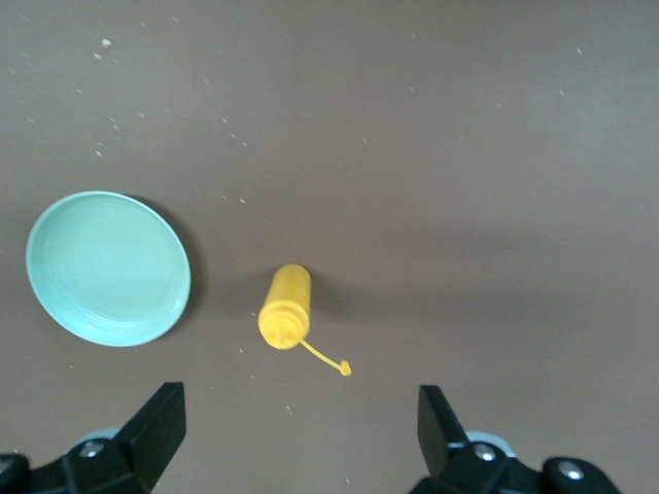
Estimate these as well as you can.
The mint-green plate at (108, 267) sits 0.438 metres from the gripper's fingertips.
The sideways correction needed to align the end effector with the yellow squeeze bottle is 0.031 metres to the left.
From the lens, the yellow squeeze bottle is about 0.368 metres away.
